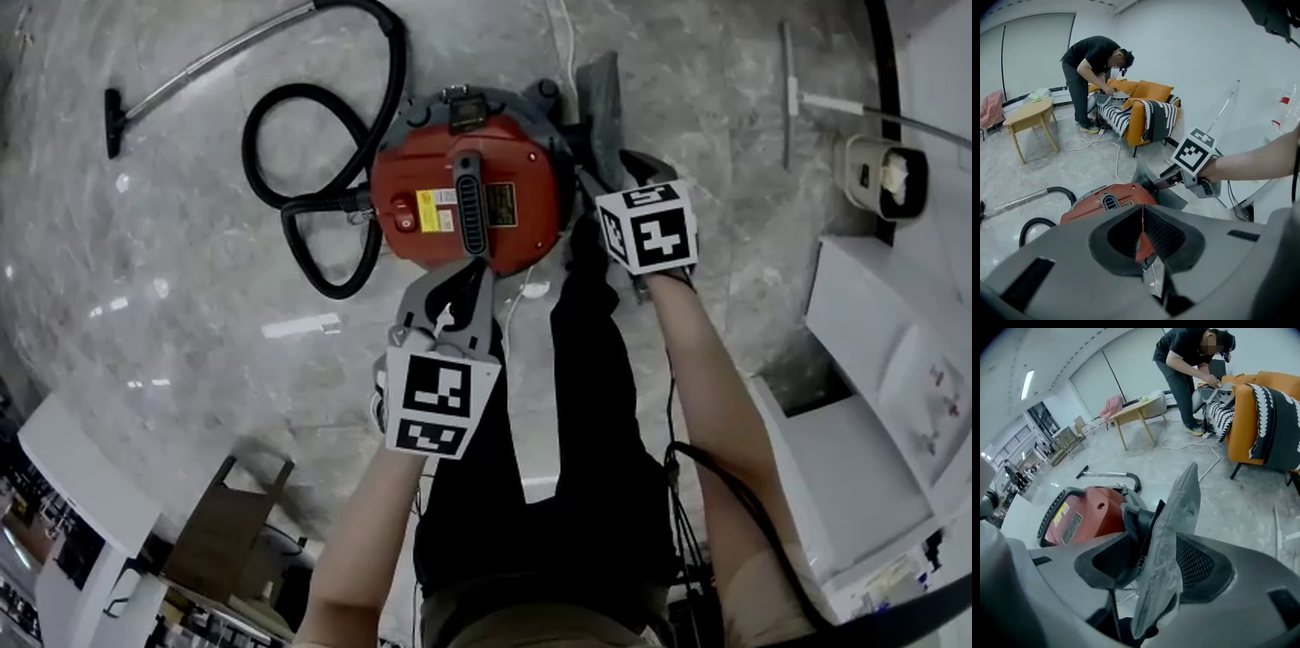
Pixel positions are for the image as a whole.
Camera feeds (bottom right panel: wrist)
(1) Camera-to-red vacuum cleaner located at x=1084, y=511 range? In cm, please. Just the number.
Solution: 15
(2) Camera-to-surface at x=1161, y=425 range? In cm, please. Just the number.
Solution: 138
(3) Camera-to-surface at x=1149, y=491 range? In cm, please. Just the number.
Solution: 68
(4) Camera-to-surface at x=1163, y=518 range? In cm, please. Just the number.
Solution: 12
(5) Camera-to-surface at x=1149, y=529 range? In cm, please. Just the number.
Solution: 14
